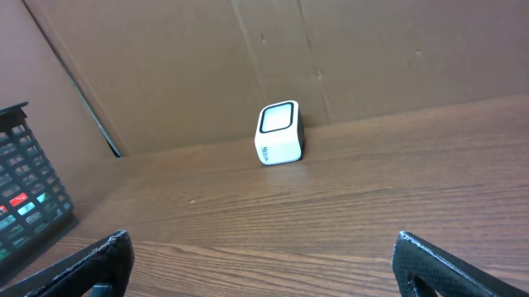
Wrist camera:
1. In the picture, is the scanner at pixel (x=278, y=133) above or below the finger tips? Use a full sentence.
The scanner at pixel (x=278, y=133) appears above the finger tips in the picture.
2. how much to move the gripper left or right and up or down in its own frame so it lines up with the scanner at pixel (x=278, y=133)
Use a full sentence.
In the gripper's own frame, pointing the fingers straight at the scanner at pixel (x=278, y=133) calls for a shift of 30mm right and 122mm down.
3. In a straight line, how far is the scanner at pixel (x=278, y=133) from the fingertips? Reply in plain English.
Straight-line range from the fingertips to the scanner at pixel (x=278, y=133): 436mm.
